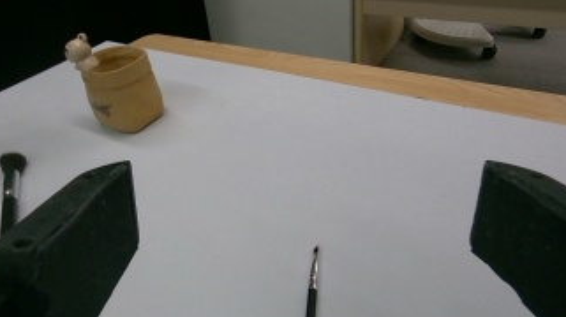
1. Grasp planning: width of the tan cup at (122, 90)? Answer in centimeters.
7.2 cm.
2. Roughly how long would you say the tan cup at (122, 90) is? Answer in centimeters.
10.2 cm.
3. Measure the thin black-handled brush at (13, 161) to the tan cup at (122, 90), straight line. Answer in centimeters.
13.4 cm.
